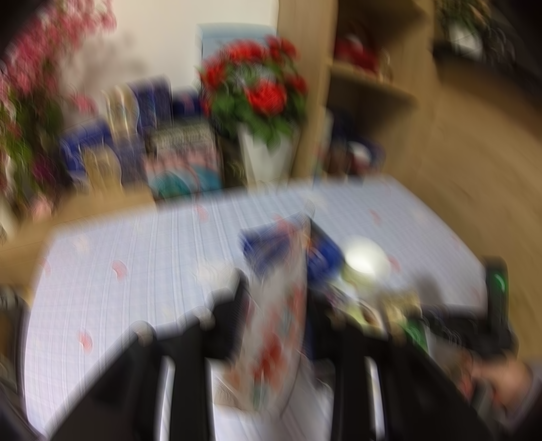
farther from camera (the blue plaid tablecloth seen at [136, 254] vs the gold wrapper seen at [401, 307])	the blue plaid tablecloth
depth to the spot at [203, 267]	0.357 m
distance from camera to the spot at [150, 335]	0.062 m
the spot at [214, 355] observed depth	0.063 m
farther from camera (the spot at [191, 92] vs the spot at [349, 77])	the spot at [191, 92]
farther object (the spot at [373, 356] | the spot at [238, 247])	the spot at [238, 247]
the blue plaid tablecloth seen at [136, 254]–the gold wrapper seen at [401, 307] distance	0.485 m
